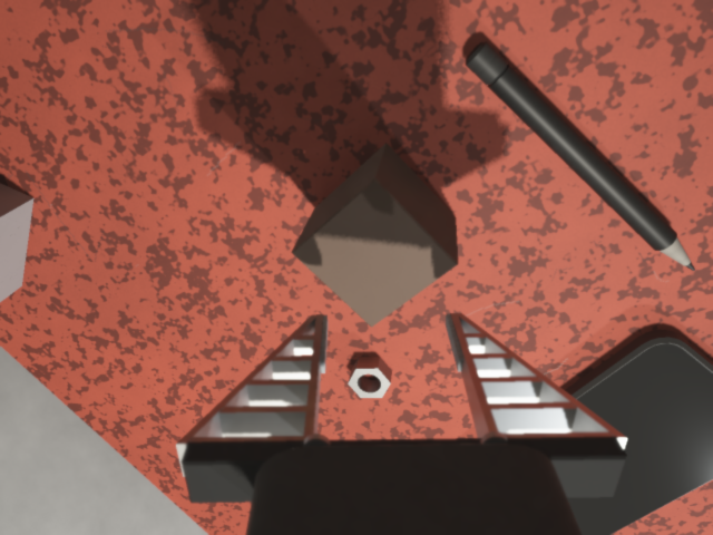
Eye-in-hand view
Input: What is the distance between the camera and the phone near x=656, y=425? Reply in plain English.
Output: The depth of the phone near x=656, y=425 is 224 millimetres.
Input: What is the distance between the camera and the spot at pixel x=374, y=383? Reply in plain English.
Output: The depth of the spot at pixel x=374, y=383 is 240 millimetres.
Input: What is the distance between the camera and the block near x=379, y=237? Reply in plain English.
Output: The depth of the block near x=379, y=237 is 168 millimetres.
